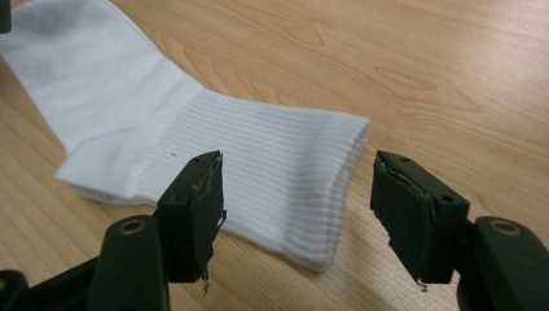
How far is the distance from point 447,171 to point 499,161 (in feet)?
0.086

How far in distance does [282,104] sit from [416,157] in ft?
0.259

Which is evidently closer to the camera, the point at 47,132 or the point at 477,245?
the point at 477,245

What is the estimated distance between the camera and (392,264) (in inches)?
4.86

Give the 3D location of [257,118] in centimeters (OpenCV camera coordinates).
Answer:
(-0.9, -2.0, 15.2)

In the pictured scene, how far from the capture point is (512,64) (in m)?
0.165

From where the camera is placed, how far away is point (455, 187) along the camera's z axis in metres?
0.136

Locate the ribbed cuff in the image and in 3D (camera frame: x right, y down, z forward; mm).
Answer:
(285, 188), at (5, 16, 133)

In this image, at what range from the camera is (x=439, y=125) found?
15.2 cm

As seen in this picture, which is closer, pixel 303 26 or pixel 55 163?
pixel 55 163

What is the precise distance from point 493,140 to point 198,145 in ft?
0.506

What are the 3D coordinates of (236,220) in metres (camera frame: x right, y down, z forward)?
(-0.017, 0.030, 0.129)

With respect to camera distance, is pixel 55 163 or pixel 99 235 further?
pixel 55 163

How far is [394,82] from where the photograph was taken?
168 mm

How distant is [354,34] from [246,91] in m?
0.084

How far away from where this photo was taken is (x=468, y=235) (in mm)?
69

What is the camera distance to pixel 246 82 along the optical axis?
18.0 centimetres

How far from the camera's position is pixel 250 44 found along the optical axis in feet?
0.641
